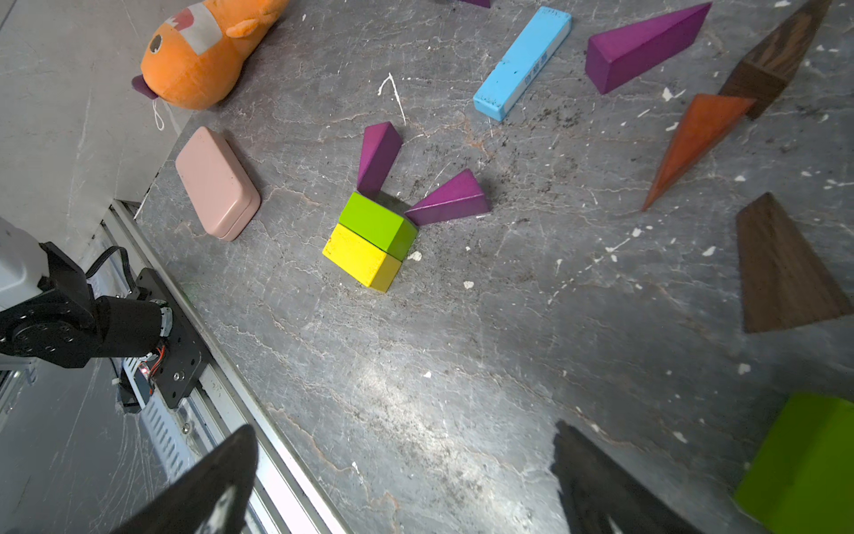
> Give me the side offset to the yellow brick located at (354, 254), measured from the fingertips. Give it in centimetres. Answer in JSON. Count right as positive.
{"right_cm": -5.0}
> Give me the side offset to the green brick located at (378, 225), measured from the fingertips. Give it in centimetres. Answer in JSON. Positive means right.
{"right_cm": -3.0}
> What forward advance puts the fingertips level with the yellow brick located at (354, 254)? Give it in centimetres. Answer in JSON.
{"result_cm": 16.4}
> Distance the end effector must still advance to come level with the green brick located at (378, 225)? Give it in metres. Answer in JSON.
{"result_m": 0.171}
